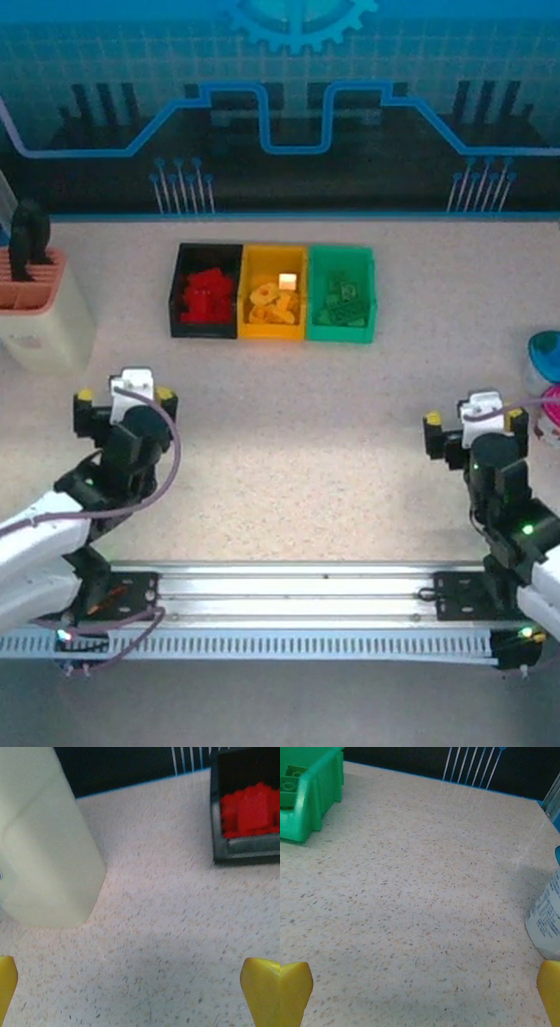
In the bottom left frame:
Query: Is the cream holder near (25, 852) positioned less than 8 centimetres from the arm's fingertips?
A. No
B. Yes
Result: A. No
